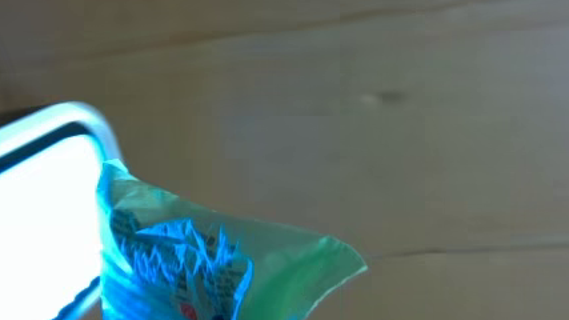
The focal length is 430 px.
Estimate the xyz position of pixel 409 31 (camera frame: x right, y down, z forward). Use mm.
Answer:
(69, -71, 249)

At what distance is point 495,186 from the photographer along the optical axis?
26.7 cm

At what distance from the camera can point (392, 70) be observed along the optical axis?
0.832 feet

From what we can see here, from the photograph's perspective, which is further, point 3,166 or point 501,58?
point 501,58

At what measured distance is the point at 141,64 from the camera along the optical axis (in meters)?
0.26

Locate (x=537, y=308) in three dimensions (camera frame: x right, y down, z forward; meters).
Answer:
(0.162, 0.096, 0.285)

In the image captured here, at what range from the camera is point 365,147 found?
26.4cm

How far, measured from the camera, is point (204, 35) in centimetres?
25.1

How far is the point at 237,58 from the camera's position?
0.25 m

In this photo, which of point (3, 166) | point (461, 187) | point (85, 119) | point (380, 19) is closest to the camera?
point (3, 166)

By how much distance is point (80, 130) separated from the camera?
183mm

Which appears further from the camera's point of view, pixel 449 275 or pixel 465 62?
pixel 449 275

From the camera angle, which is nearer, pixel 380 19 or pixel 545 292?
pixel 380 19

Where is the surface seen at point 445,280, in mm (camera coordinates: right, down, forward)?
(103, 78, 283)

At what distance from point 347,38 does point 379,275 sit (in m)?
0.15

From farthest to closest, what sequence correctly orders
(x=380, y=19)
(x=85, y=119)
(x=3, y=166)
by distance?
(x=380, y=19)
(x=85, y=119)
(x=3, y=166)

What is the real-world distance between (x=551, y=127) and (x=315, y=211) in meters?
0.14

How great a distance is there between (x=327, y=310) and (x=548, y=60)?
0.20 meters

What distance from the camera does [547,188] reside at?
0.875 feet

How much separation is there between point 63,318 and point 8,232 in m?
0.05

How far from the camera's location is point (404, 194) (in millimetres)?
271

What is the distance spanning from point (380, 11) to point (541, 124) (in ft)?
0.37

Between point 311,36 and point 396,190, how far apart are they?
0.10 metres
